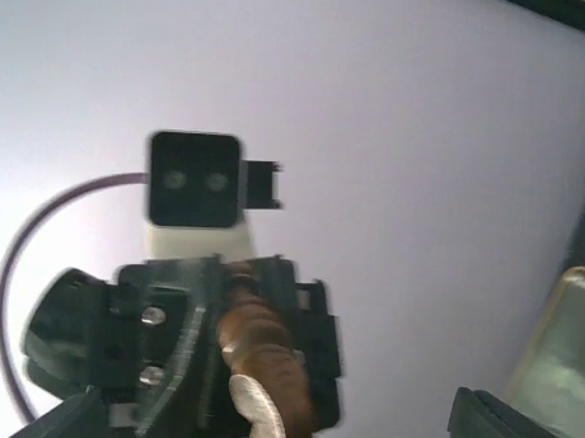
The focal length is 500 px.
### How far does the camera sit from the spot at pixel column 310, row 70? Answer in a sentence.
The distance from the camera to the spot at pixel column 310, row 70 is 28.7 inches.

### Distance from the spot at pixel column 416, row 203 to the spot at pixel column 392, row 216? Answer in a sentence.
The distance from the spot at pixel column 392, row 216 to the spot at pixel column 416, row 203 is 1.5 inches.

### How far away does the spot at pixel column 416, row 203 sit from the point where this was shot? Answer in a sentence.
The camera's distance to the spot at pixel column 416, row 203 comes out to 28.0 inches.

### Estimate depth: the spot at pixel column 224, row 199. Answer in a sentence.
Relative to the camera, the spot at pixel column 224, row 199 sits at a depth of 8.6 inches.

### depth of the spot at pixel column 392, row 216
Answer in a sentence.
The camera sees the spot at pixel column 392, row 216 at a depth of 27.9 inches.

